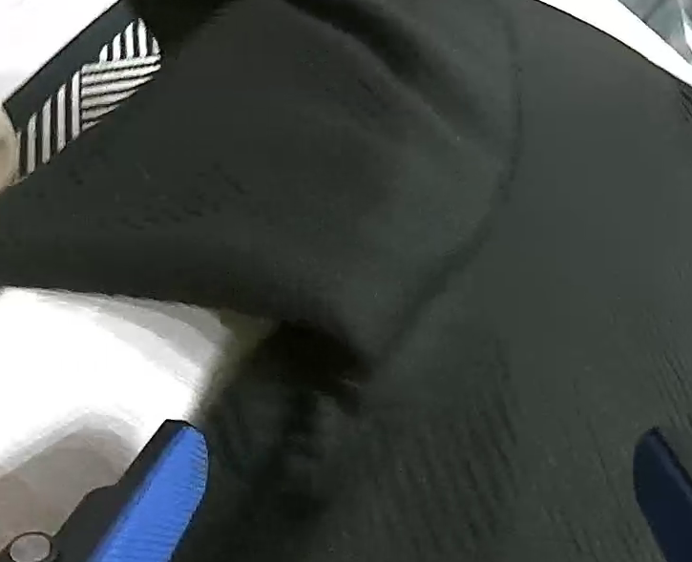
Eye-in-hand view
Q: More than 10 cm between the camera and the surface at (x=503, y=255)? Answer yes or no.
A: Yes
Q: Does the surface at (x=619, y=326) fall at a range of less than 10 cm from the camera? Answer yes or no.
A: No
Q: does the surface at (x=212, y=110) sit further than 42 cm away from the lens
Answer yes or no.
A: No
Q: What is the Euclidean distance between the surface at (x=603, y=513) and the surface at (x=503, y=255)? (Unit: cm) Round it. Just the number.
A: 10
